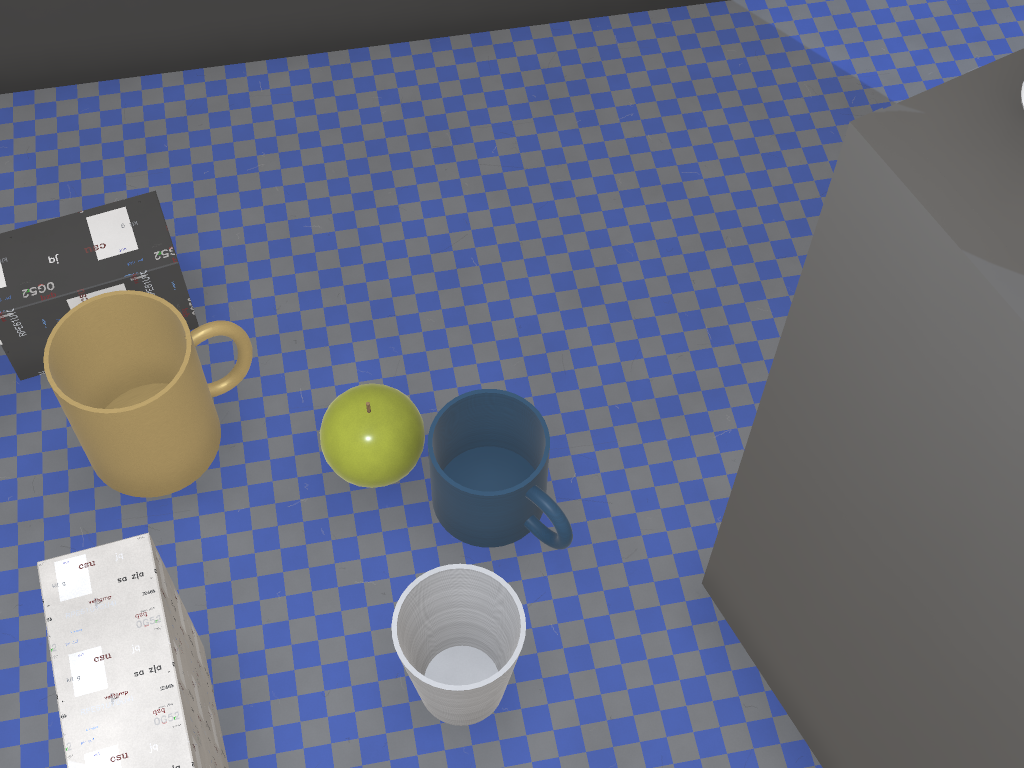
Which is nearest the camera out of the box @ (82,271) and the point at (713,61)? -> the box @ (82,271)
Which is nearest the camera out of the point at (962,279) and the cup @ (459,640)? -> the point at (962,279)
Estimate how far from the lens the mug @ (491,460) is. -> 0.976m
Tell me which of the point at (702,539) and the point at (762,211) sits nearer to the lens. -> the point at (702,539)
